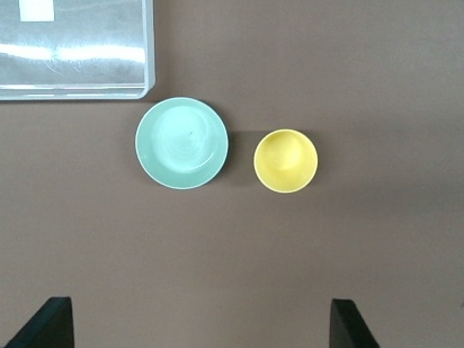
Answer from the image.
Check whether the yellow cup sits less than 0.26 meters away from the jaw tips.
no
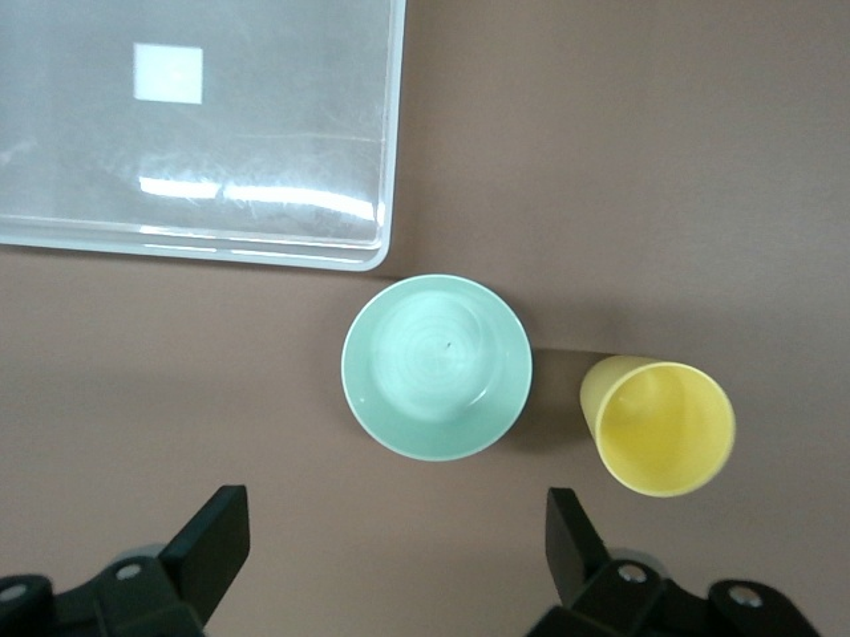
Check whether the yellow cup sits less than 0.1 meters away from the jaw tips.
no
